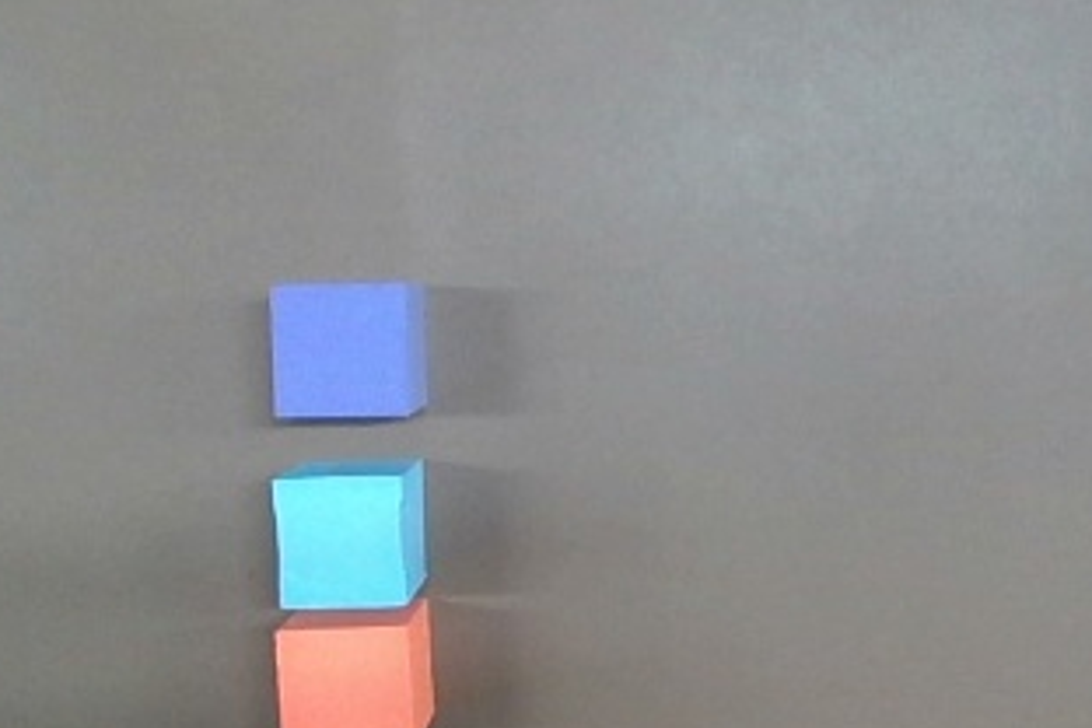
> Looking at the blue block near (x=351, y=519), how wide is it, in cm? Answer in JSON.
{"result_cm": 7}
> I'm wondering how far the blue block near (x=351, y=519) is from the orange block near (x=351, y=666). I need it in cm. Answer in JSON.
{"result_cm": 7}
